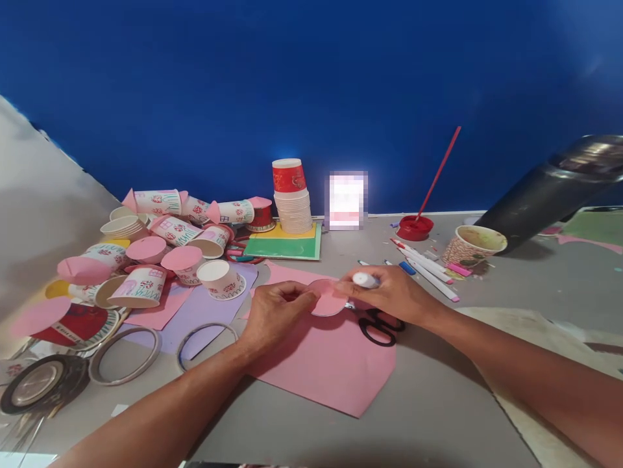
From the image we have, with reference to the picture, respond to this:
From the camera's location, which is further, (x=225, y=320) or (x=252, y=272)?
(x=252, y=272)

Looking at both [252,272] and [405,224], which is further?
[405,224]

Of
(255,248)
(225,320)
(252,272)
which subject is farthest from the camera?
(255,248)

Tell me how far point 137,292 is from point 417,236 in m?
0.527

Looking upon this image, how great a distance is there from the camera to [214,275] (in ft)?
0.984

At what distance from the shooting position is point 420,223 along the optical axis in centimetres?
46.7

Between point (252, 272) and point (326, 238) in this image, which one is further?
point (326, 238)

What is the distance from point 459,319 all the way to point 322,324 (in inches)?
6.65

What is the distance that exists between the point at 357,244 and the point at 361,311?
187 millimetres

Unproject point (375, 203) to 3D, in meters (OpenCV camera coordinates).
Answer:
(0.151, -0.098, 0.513)

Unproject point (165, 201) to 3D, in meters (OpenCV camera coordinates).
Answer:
(-0.269, -0.079, 0.358)

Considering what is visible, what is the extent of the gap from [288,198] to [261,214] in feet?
0.275

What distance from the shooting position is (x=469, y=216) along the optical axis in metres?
0.545

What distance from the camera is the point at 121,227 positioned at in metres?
0.364

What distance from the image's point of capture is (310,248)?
0.452 m

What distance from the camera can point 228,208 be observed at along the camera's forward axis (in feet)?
1.310

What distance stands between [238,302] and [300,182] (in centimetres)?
30.5

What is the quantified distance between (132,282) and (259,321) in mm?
230

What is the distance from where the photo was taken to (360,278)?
9.67 inches

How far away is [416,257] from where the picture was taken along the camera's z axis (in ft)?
1.372

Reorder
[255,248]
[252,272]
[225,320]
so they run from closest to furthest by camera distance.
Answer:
1. [225,320]
2. [252,272]
3. [255,248]

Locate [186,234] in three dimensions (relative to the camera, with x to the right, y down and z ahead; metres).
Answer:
(-0.234, 0.000, 0.368)

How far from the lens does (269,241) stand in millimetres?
458
